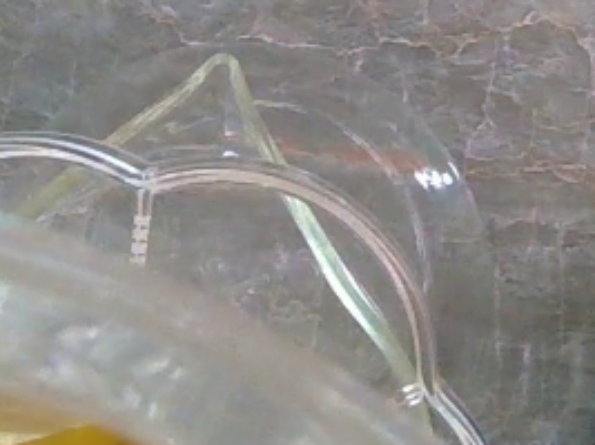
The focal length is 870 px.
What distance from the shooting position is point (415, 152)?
0.712 ft

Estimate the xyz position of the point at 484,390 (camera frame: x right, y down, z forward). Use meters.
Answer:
(0.049, 0.043, 0.227)

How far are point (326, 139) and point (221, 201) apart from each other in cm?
3.1

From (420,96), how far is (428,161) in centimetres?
1.6

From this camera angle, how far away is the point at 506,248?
0.720 ft

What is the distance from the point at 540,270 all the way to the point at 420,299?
0.032 m

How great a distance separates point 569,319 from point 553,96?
5.8cm

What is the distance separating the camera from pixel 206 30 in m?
0.216

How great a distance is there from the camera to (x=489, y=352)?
0.225 m

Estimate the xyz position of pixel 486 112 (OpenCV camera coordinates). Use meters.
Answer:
(0.048, -0.028, 0.214)

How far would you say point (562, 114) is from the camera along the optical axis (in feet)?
0.697

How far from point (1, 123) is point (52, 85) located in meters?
0.016

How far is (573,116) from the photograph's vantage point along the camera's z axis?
0.696 feet

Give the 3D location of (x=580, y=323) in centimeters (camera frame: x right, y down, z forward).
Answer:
(7.3, 2.6, 22.2)

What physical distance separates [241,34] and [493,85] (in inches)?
2.52

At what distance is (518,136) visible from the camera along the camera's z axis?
21.4cm

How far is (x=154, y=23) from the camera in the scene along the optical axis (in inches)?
8.53

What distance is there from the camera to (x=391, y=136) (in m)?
0.217
